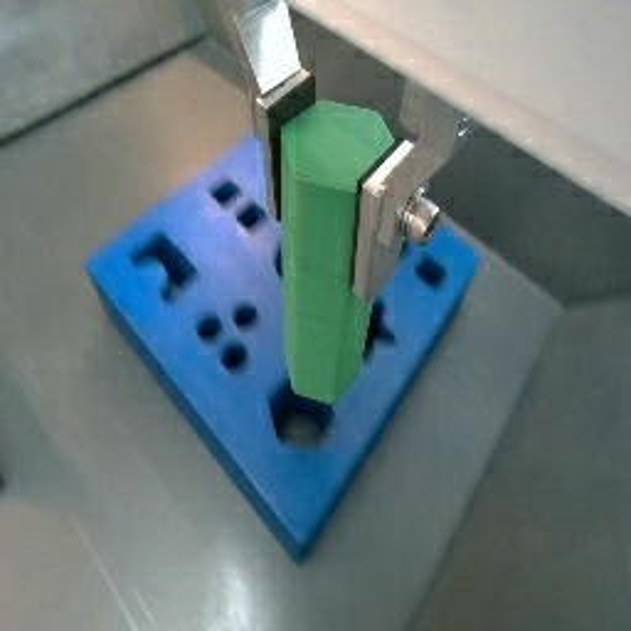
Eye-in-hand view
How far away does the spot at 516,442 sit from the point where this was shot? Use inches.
Estimated at 11.2 inches.

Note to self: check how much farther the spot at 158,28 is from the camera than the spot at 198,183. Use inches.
Around 6.9 inches, I think.

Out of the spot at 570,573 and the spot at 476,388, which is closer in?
The spot at 570,573 is closer to the camera.

